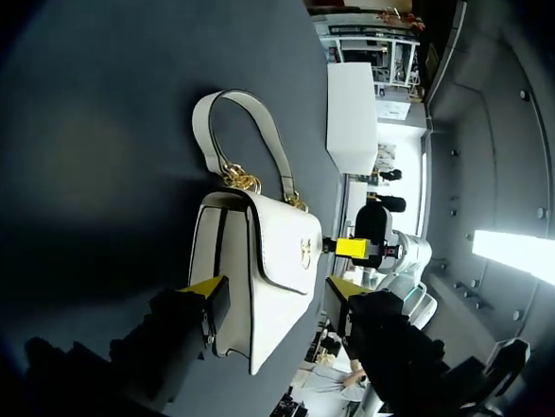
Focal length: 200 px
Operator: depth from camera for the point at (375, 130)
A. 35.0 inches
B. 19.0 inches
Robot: B. 19.0 inches
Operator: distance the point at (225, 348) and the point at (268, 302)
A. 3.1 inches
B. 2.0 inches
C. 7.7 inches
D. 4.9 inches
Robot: B. 2.0 inches
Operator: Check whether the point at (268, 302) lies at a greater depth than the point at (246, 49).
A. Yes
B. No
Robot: B. No
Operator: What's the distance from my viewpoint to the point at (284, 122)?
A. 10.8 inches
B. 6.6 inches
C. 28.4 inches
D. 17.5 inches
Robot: A. 10.8 inches
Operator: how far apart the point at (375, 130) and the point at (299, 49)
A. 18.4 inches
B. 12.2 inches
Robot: B. 12.2 inches
